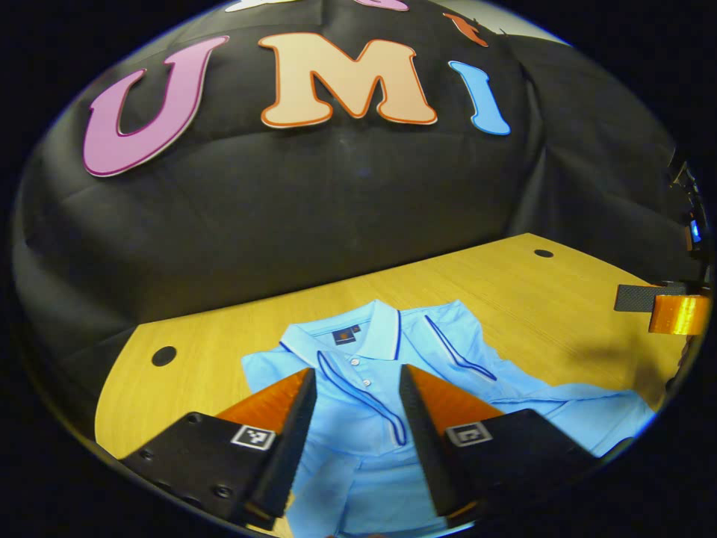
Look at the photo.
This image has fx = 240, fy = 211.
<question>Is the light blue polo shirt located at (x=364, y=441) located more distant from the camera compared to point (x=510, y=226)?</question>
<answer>Nope.</answer>
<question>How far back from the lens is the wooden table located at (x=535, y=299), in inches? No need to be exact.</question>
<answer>11 inches.</answer>
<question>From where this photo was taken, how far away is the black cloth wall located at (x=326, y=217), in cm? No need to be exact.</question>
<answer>39 centimeters.</answer>
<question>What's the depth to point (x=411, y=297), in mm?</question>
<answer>364 millimeters.</answer>
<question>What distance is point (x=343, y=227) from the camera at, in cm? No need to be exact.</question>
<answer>40 centimeters.</answer>
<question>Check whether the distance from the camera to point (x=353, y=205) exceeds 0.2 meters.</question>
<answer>Yep.</answer>
